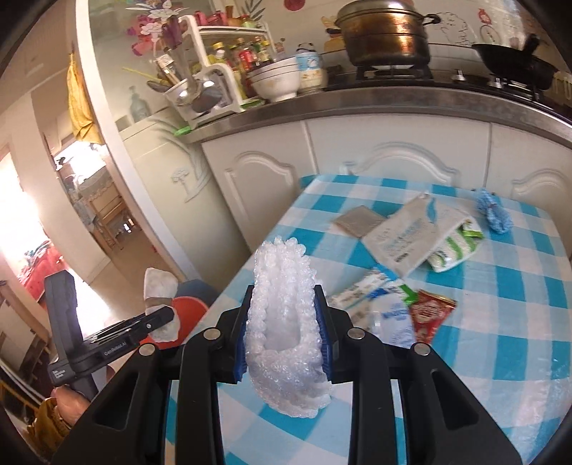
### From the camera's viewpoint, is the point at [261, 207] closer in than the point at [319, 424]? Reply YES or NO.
NO

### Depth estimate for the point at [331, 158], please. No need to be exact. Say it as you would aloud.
Nineteen inches

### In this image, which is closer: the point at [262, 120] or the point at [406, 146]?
The point at [406, 146]

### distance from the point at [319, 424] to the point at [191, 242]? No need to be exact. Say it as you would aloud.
Thirty-one inches

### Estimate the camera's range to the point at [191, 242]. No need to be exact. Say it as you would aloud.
Thirty-two inches

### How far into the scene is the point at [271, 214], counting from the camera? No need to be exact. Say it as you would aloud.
Twenty-nine inches

